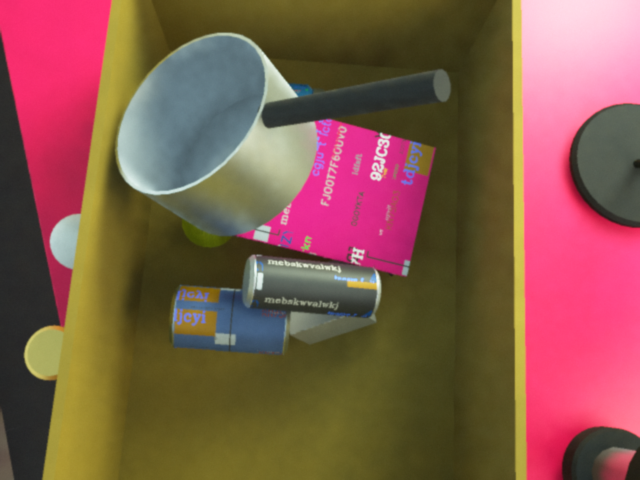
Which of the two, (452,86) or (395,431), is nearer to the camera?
(395,431)

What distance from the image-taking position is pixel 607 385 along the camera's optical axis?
2.587 ft

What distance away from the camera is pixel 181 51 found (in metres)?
0.636

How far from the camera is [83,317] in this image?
0.581 metres

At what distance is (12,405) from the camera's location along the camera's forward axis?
4.549 feet

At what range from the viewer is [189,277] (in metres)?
0.793

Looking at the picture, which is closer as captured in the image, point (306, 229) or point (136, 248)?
point (306, 229)

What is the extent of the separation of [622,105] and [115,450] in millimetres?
752

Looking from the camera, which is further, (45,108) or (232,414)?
(45,108)

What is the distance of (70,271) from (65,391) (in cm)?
27.2

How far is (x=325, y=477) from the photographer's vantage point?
74.9 centimetres

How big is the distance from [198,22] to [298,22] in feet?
0.398

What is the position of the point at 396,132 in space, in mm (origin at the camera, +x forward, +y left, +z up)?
(845, -99, 139)

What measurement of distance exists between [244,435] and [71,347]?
0.885 feet

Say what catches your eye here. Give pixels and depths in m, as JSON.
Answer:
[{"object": "pot", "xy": [217, 115], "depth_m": 0.709}]

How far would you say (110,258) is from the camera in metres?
0.652

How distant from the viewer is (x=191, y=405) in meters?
0.760

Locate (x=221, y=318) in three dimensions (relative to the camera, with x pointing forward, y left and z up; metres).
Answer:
(0.662, 0.100, -0.080)
